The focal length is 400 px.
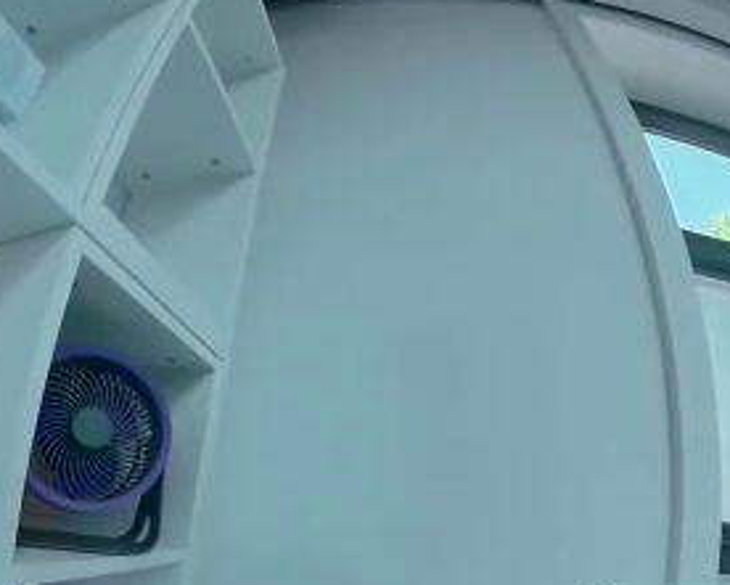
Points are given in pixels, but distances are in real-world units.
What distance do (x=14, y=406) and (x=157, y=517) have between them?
0.19 m

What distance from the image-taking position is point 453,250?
77.2 centimetres

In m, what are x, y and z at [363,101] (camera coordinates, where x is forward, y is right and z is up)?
(1.014, 0.008, 0.466)

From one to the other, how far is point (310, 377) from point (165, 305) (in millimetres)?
321

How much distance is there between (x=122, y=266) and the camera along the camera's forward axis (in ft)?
1.01

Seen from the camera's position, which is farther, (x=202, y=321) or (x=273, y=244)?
(x=273, y=244)

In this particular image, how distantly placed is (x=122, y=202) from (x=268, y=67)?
1.326 ft

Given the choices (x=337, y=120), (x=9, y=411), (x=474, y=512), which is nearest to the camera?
(x=9, y=411)

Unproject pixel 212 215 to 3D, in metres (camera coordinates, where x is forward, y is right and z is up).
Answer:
(0.614, -0.229, 0.128)

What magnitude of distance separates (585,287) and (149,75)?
0.73 m

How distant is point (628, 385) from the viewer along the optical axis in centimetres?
64.0

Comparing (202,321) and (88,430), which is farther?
(202,321)

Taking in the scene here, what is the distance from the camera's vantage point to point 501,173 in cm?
87.7

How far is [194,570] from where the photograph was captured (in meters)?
0.36

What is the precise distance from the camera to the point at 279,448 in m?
0.58

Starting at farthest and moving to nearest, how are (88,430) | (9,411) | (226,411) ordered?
(226,411) → (88,430) → (9,411)

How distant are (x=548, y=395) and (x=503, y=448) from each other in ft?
0.39

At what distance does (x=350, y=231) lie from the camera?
2.618ft

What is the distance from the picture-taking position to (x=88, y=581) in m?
0.33

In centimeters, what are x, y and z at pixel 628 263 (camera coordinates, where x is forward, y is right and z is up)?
(76.8, 50.7, 8.2)

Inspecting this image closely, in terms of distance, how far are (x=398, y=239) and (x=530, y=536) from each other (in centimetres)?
55.1

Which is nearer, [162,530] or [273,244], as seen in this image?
[162,530]

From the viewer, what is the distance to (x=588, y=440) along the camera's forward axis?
590mm
